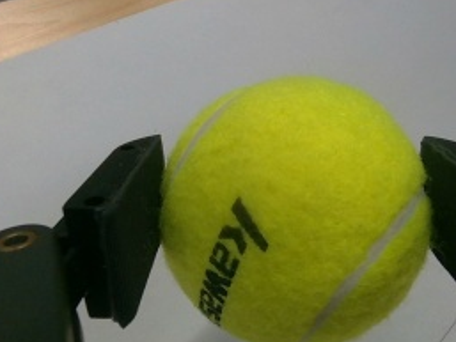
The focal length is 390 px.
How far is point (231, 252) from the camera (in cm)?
6.4
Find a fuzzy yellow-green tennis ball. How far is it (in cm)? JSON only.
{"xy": [295, 209], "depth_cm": 6.1}
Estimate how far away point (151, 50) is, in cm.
27.7
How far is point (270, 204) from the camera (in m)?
0.06
